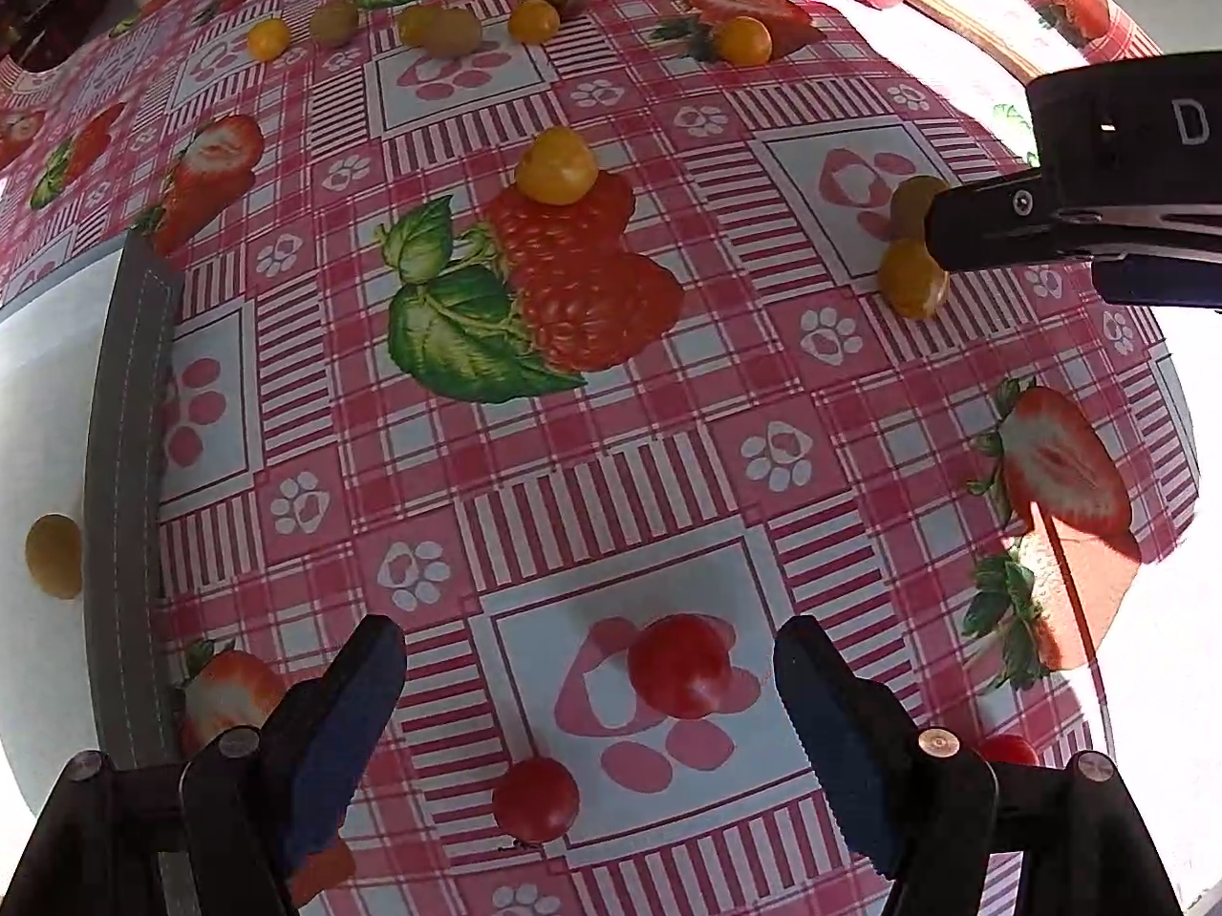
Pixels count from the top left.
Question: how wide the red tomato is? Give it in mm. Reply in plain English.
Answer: 23mm or so.

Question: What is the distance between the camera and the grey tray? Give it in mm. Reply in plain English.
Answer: It's roughly 132mm from the lens.

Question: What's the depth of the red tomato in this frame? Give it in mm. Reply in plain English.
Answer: Close to 119mm.

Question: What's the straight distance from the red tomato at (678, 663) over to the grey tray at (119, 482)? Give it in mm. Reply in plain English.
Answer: 160mm or so.

